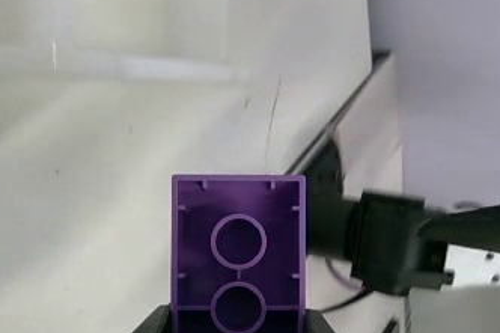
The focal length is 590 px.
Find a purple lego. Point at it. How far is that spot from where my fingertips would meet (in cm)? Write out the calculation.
Where the fingertips would meet: pixel (239, 316), depth ≈ 14.9 cm
Purple lego: pixel (237, 223), depth ≈ 13.5 cm
Forward = object depth - fingertip depth = 13.5 - 14.9 = -1.4 cm
Right of the fingertips ≈ 0.0 cm
Down from the fingertips ≈ -2.3 cm
Total distance = sqrt(forward^2 + right^2 + down^2) = sqrt((-1.4)^2 + 0.0^2 + (-2.3)^2) = 2.7 cm
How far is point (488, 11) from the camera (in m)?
0.64
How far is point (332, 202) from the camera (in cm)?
53.6
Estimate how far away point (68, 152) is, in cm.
32.6
